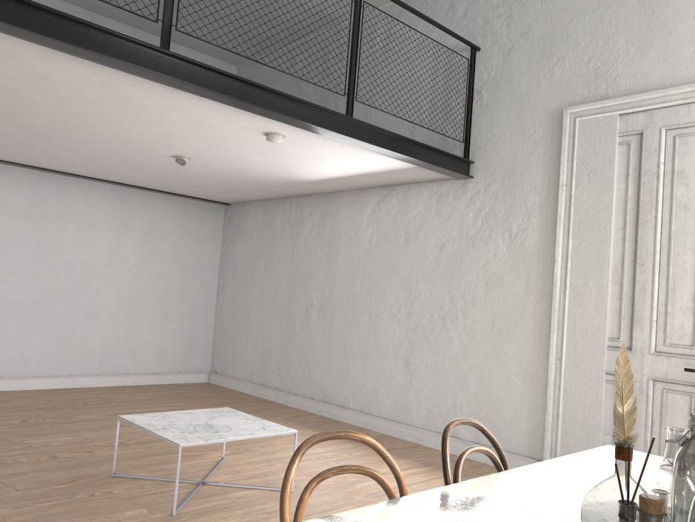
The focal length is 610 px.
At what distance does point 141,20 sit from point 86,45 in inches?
185

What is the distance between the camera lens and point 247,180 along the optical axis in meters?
6.53

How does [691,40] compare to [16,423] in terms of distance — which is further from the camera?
[16,423]

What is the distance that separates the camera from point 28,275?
676cm

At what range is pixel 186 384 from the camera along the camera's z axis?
7.93m

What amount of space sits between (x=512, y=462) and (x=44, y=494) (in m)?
3.39

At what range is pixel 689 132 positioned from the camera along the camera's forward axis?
4229 millimetres

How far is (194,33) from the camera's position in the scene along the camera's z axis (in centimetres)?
762

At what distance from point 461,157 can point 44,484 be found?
13.7ft

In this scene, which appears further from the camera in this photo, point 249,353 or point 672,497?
point 249,353

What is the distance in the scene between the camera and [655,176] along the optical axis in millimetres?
4343

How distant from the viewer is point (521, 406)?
489 centimetres

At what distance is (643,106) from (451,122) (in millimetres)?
1757

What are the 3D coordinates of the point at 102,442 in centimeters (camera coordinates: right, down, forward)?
(-194, 144, 479)

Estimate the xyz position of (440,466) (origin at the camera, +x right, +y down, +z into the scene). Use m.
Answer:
(0.75, 1.65, 4.86)

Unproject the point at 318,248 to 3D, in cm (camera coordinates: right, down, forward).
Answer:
(-33, -15, 692)

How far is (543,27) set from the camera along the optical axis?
5099 mm

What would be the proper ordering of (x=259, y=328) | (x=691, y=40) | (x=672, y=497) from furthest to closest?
(x=259, y=328) > (x=691, y=40) > (x=672, y=497)

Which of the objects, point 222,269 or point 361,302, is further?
point 222,269

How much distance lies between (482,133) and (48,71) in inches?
138

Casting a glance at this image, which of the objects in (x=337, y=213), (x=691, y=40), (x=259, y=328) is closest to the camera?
(x=691, y=40)

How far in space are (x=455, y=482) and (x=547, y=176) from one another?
3.66 meters

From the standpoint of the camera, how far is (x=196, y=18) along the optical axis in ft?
23.6
